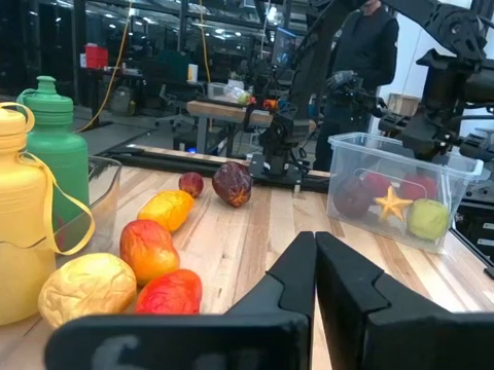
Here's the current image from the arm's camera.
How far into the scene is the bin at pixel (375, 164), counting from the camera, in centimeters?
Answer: approximately 56.6 cm
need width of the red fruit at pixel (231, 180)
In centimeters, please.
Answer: approximately 8.2 cm
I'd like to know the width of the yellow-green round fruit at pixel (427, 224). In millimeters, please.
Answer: approximately 62 mm
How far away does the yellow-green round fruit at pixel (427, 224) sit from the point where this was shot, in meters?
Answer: approximately 0.554 m
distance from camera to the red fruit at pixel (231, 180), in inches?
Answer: approximately 24.1 in
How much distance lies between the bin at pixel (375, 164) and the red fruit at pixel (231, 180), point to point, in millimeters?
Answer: approximately 258 mm
